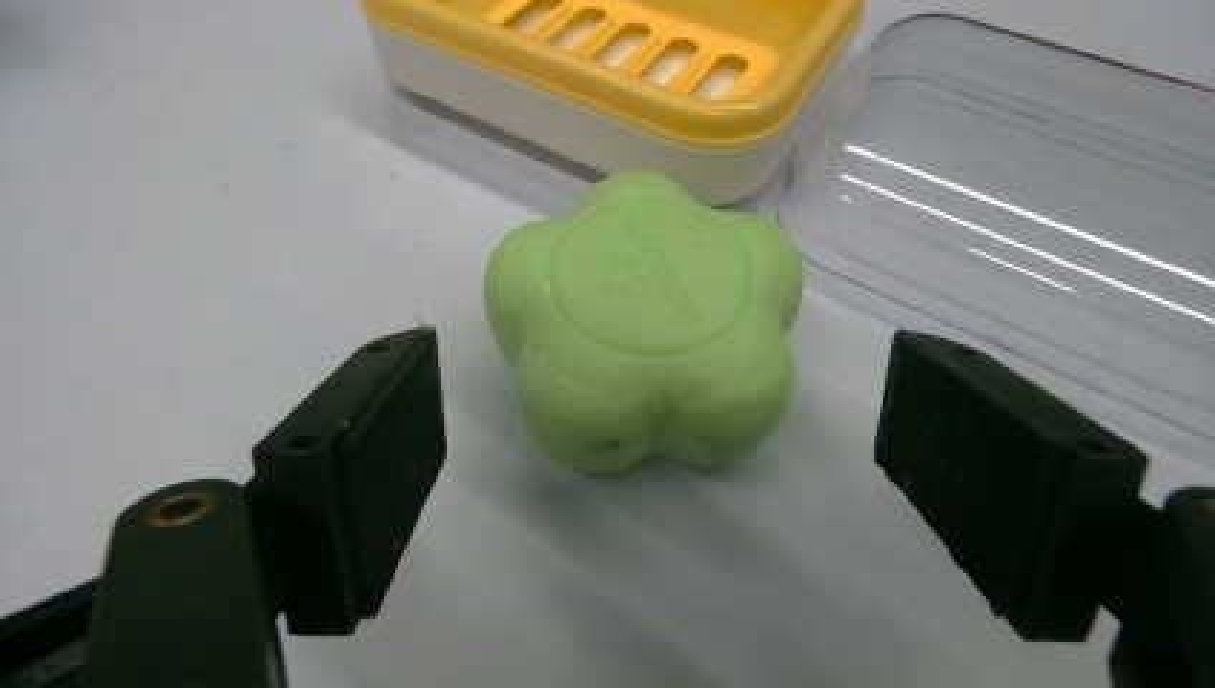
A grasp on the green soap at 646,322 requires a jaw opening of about 5.9 centimetres.
